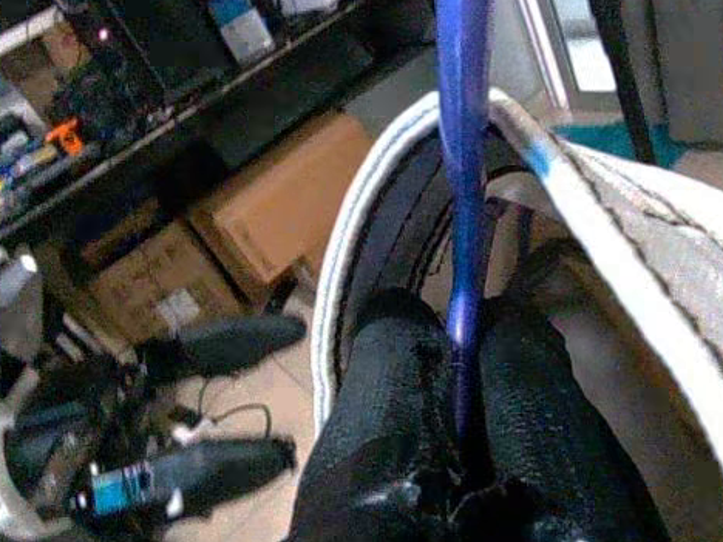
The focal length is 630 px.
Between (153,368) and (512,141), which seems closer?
(512,141)

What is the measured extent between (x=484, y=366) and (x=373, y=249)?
0.131 ft

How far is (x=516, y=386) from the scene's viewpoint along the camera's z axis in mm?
70

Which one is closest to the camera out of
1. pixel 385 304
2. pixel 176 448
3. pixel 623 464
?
pixel 623 464

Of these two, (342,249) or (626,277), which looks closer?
(626,277)

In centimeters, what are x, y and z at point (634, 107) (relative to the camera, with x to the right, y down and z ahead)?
(31.4, -18.8, 68.9)

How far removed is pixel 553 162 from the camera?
0.07m

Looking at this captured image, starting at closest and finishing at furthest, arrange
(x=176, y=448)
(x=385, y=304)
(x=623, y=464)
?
(x=623, y=464)
(x=385, y=304)
(x=176, y=448)

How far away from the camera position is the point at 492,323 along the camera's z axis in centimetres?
8.5

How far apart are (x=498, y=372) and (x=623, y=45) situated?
27.02 inches

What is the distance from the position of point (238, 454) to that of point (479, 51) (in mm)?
180

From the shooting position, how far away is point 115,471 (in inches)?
9.39

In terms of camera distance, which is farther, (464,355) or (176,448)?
(176,448)

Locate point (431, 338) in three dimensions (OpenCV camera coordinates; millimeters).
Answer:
(9, 8, 77)

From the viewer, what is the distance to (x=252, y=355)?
0.926ft

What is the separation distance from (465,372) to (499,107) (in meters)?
0.04

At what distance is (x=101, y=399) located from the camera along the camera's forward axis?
0.26 metres

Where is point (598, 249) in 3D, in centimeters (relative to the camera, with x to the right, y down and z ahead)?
(2.7, -0.3, 7.0)

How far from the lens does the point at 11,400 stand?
0.24 metres

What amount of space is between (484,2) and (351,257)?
2.04 inches

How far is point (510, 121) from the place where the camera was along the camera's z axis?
8.0 cm

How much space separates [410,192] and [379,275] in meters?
0.02

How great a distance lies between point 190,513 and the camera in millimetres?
224
